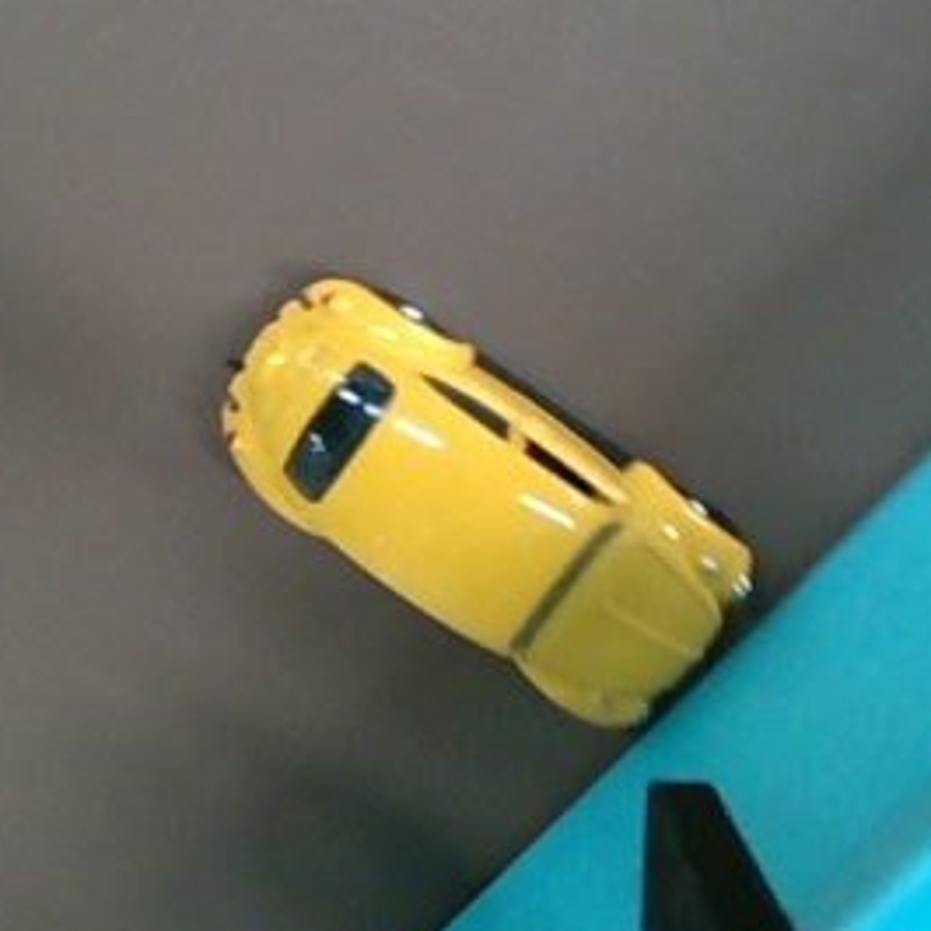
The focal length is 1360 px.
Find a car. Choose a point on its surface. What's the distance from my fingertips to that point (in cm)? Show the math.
Where the fingertips would meet: pixel (258, 810), depth ≈ 16.4 cm
Car: pixel (481, 547), depth ≈ 24.6 cm
Ahead = object depth - fingertip depth = 24.6 - 16.4 = 8.2 cm
Right of the fingertips ≈ 3.5 cm
Down from the fingertips ≈ -1.8 cm
Total distance = sqrt(ahead^2 + right^2 + down^2) = sqrt(8.2^2 + 3.5^2 + (-1.8)^2) = 9.1 cm
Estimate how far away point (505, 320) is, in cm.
26.9
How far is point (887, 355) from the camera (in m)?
0.268
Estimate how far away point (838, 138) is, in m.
0.260
